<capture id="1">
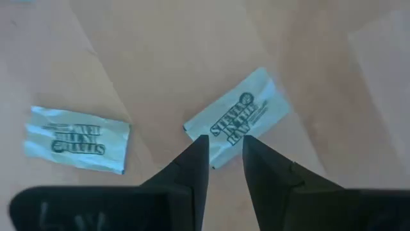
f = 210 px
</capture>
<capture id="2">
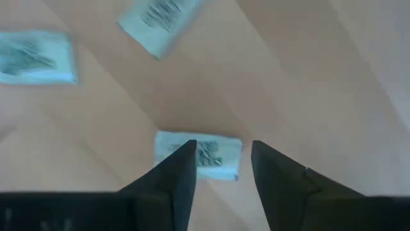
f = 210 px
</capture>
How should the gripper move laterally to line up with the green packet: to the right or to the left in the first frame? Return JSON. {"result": "left"}
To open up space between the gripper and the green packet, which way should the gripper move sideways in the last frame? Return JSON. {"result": "right"}
